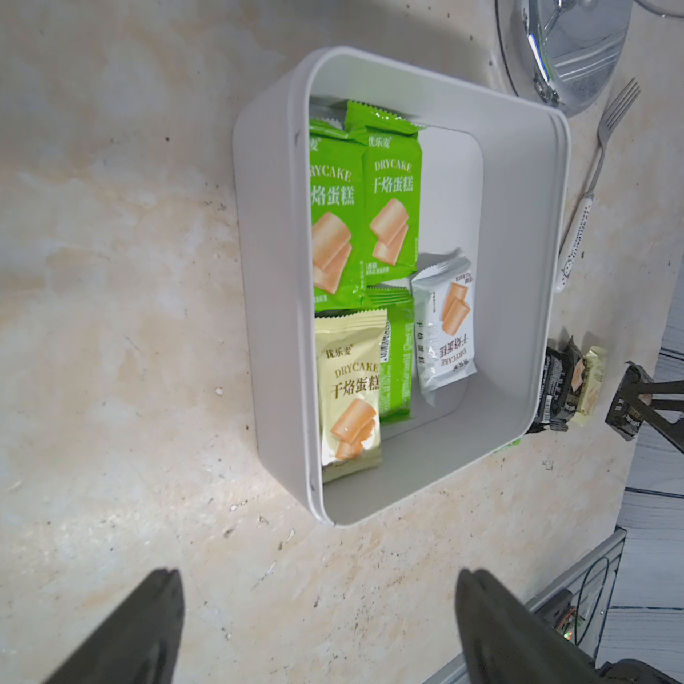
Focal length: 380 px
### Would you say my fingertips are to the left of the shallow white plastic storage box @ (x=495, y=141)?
yes

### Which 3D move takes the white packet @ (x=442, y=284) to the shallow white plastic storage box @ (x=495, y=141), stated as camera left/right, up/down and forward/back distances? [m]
right by 0.031 / up by 0.081 / back by 0.004

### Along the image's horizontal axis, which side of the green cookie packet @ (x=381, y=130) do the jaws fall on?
left

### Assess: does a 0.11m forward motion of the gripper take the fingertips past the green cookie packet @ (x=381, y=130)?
no

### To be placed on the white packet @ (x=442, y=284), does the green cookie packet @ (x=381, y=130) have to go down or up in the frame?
down

